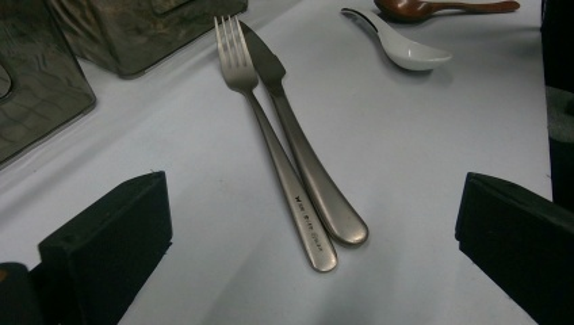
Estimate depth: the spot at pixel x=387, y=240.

approximately 0.144 meters

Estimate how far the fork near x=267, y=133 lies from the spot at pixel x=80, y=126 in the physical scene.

approximately 0.112 meters

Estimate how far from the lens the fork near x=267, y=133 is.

approximately 0.178 meters

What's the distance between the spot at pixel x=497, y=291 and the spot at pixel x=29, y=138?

approximately 0.248 meters

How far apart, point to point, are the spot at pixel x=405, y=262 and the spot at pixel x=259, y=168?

approximately 0.088 meters

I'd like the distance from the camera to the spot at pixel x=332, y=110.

approximately 0.202 meters

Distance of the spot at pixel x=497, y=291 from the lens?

approximately 0.132 meters

